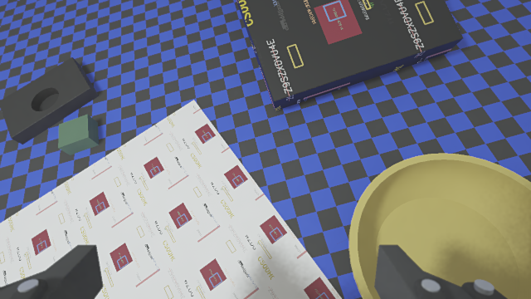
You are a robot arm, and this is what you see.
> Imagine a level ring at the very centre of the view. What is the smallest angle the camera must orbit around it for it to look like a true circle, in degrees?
29
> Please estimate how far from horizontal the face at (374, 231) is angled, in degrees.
38
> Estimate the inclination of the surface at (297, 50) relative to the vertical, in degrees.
72
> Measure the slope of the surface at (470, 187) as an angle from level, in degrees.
53
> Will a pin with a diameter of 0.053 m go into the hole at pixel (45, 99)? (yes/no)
no
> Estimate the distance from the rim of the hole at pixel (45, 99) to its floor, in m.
0.009
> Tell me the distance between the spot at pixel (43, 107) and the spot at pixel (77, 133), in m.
0.072
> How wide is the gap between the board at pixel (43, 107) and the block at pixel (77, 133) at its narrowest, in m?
0.021
